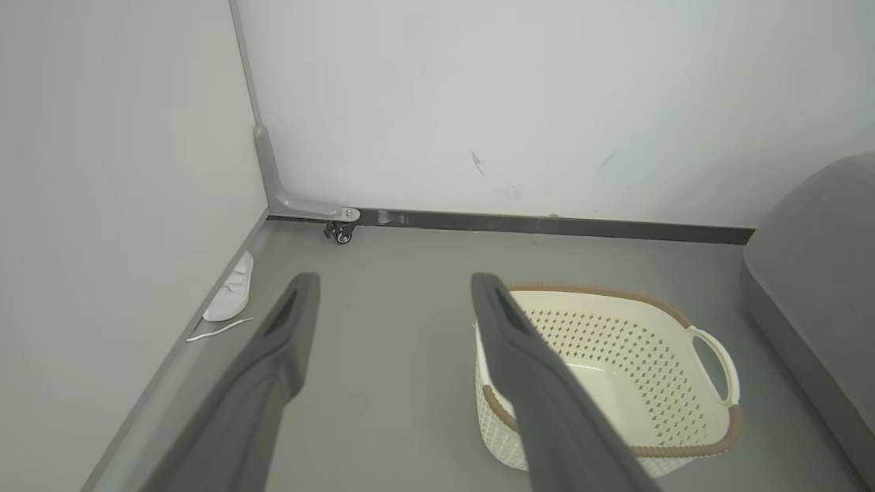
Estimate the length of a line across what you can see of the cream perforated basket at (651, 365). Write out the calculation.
True span ≈ 23.5 cm
Endpoints: (590, 286), (719, 453)
Span in pixels = √((719 - 590)² + (453 - 286)²) = 211 px
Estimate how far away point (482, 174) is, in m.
0.83
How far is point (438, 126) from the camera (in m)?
0.77
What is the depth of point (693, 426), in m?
0.46
